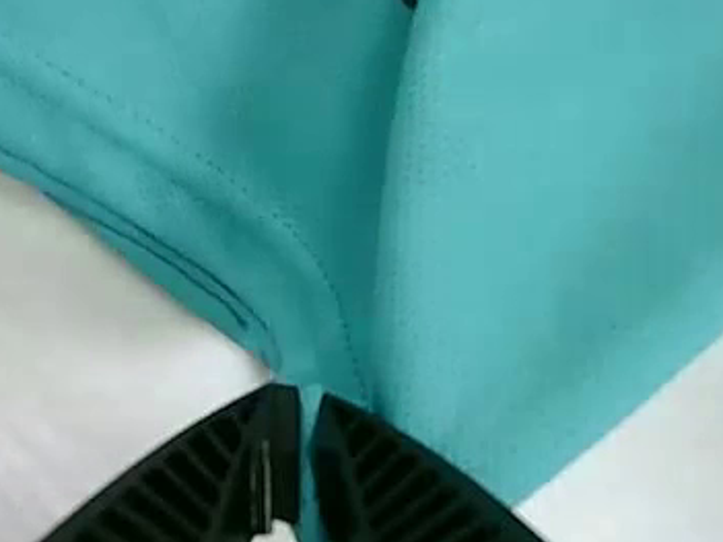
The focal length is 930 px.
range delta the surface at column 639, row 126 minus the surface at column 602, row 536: -1.9 inches
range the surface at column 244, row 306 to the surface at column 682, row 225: 3.3 inches
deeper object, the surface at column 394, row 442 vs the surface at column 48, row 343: The surface at column 48, row 343
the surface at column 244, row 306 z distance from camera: 7.1 inches
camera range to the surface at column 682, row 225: 6.7 inches
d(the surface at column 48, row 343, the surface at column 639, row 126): 4.9 inches
